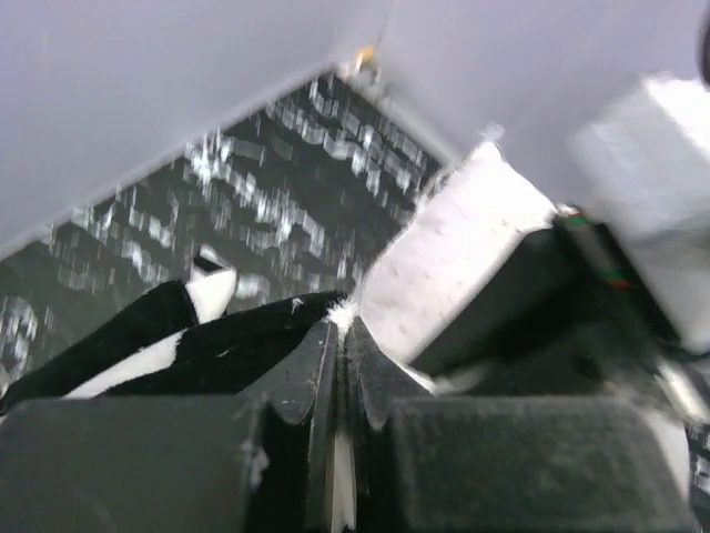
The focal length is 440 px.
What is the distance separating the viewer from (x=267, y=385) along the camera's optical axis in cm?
8.5

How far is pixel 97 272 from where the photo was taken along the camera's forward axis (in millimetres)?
413

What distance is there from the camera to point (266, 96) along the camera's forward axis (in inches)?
21.87

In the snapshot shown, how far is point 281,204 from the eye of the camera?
0.499 meters

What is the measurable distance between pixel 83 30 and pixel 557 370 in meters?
0.392

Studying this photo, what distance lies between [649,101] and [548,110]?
494mm

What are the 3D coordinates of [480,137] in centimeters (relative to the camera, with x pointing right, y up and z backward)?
(19.1, 18.9, -61.9)

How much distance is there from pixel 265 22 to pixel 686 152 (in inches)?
18.46

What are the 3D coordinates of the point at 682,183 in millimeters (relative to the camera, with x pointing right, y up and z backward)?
(74, 19, -94)

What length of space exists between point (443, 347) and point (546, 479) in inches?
5.86

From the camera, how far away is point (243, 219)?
0.478m

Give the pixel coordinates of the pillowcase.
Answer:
[165,344]

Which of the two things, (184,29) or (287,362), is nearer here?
(287,362)

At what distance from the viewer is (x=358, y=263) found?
490 mm

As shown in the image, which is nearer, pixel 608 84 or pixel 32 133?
pixel 32 133

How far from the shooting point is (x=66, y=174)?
0.404 m

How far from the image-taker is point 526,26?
500 millimetres
